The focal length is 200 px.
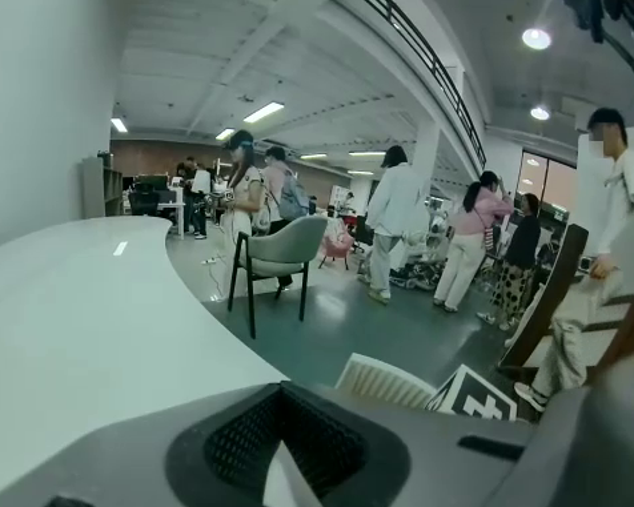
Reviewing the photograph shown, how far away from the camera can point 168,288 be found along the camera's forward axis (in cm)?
19.2

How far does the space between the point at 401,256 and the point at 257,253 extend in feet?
8.731

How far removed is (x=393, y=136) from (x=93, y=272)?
209.19 inches

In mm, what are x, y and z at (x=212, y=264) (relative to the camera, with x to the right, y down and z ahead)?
(-1417, 119, 2502)

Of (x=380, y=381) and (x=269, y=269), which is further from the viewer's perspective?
(x=269, y=269)

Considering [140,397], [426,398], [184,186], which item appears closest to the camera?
[140,397]

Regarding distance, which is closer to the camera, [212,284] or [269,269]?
[269,269]

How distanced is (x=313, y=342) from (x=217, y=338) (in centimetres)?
121.9

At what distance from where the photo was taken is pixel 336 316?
163.9 cm

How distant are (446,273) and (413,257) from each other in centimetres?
177.3

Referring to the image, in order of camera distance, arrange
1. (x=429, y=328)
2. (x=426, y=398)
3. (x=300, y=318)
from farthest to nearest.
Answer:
1. (x=429, y=328)
2. (x=300, y=318)
3. (x=426, y=398)

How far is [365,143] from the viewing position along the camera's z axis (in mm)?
4815

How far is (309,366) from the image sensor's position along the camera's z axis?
3.381ft

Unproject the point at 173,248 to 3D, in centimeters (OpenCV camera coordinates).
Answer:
(-232.3, -15.4, 279.7)

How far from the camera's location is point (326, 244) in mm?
3600

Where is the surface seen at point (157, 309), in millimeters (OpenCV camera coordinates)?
(-152, 51, 151)

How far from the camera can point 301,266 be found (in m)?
1.290

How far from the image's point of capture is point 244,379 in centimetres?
11.3

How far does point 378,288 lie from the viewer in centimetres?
212.7

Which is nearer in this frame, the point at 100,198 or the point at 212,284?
the point at 100,198

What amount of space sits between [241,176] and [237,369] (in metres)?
1.590

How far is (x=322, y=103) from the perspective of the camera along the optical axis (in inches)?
129.02

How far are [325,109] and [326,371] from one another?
425.8cm
